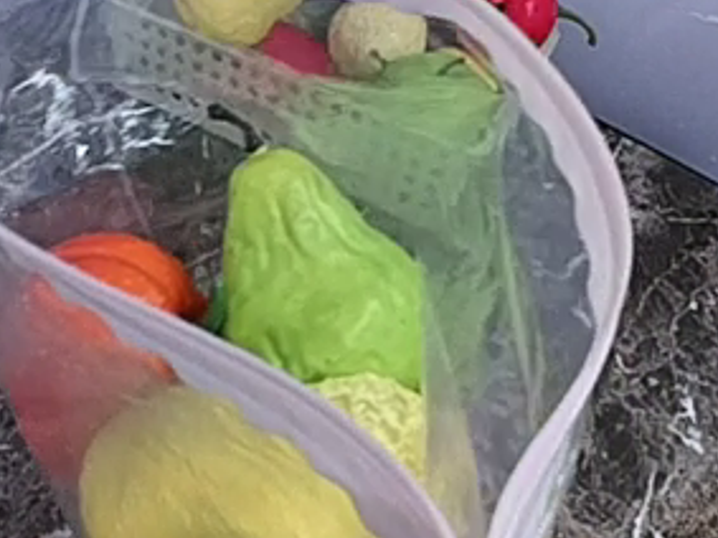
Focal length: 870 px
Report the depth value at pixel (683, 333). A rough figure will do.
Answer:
57 cm
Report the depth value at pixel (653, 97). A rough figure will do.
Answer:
77 cm
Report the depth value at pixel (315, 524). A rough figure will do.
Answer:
19 cm
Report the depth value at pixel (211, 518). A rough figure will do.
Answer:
19 cm
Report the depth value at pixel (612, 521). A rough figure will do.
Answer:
46 cm
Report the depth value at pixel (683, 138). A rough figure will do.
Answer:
78 cm
